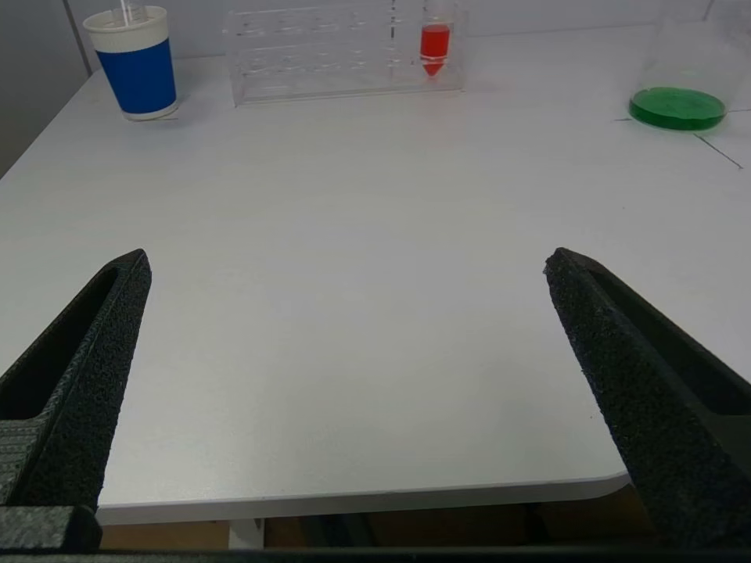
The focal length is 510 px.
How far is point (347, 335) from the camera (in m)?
0.281
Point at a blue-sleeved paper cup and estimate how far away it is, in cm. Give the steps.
Location: (130, 36)
Edge pixels: (102, 67), (171, 59)
Span in pixels = √((171 - 102)² + (67 - 59)²) = 69 px
Physical span ≈ 6.6 cm
Distance from the camera = focal length · physical span / span in pixels = 510 · 6.6 / 69 = 48.8 cm
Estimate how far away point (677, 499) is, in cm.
7.5
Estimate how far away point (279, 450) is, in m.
0.231
